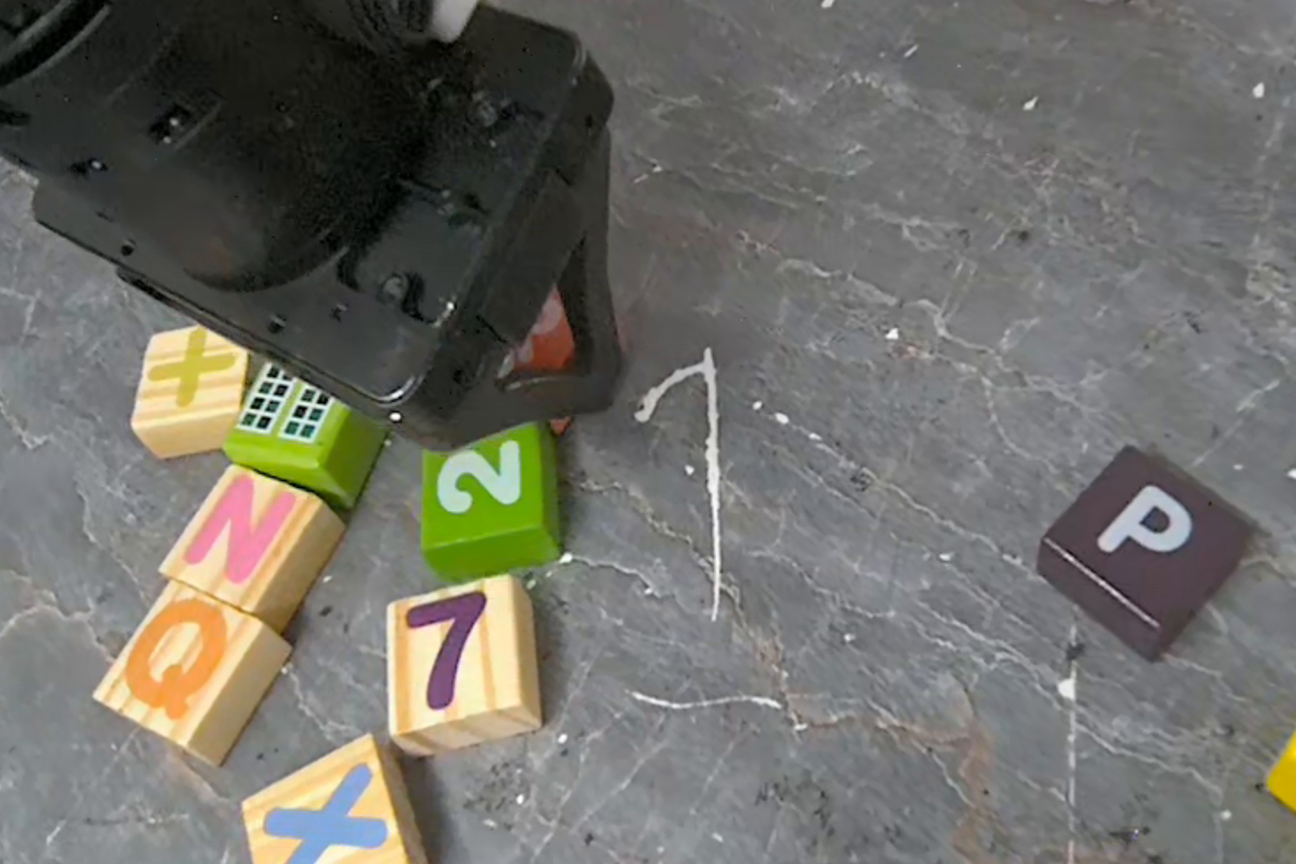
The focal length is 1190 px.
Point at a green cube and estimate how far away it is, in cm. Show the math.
Position in the image: (492, 485)
Opposite edges: (421, 518), (559, 491)
Apparent size = √((559 − 421)² + (518 − 491)²) = 141 px
Actual size ≈ 3.2 cm
Distance from the camera = focal length × actual size ÷ apparent size = 1190 × 3.2 ÷ 141 = 27.0 cm
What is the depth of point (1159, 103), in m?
0.313
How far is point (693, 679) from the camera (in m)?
0.257
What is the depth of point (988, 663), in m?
0.248
